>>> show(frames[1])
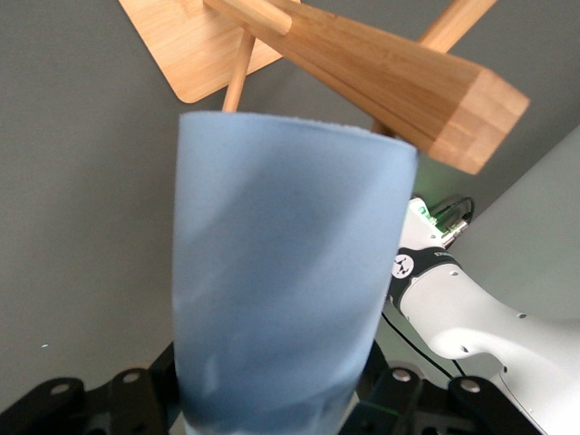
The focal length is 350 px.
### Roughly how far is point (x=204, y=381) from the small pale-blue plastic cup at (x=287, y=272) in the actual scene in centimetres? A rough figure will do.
Somewhere around 5 cm.

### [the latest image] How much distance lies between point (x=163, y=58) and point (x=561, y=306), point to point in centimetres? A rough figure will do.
I get 73 cm.

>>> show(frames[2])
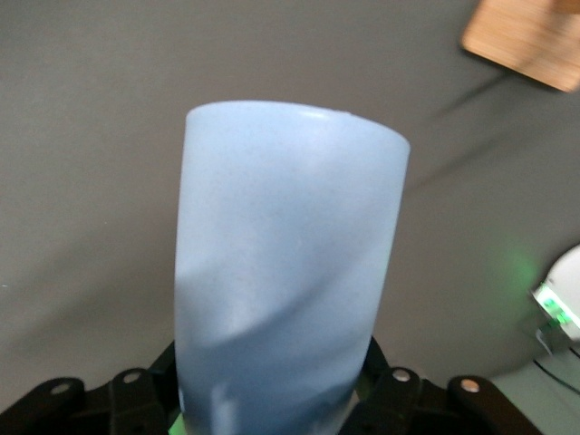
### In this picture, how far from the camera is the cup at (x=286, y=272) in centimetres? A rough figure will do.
Somewhere near 8 cm.

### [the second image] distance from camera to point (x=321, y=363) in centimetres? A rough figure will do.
Maybe 10 cm.

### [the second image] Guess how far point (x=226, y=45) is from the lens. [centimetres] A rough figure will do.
The camera is 40 cm from point (x=226, y=45).

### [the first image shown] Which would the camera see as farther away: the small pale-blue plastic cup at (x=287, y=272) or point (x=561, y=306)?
I'd go with point (x=561, y=306).

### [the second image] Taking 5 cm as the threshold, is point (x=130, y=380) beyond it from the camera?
Yes

